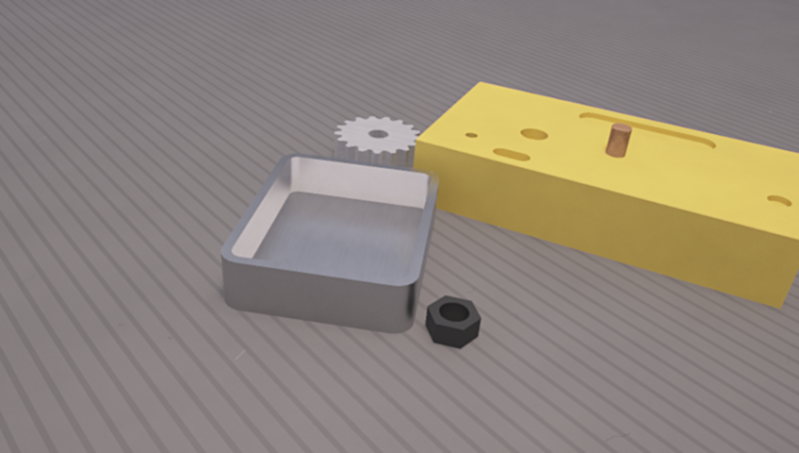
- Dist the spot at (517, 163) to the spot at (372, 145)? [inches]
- roughly 3.5 inches
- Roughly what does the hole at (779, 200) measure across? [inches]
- roughly 0.4 inches
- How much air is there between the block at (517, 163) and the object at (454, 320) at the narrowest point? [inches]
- roughly 3.1 inches
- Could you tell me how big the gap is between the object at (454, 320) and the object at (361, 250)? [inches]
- roughly 0.2 inches
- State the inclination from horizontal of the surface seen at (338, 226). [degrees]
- roughly 0 deg
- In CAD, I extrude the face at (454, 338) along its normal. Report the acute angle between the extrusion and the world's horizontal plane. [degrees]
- roughly 0 deg
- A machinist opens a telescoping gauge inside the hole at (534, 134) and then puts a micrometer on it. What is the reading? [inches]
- roughly 0.6 inches
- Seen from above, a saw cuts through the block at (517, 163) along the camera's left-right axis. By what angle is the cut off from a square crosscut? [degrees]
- roughly 68 deg
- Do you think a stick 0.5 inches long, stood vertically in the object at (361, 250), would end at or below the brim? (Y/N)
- Y
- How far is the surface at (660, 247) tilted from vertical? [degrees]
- roughly 0 deg
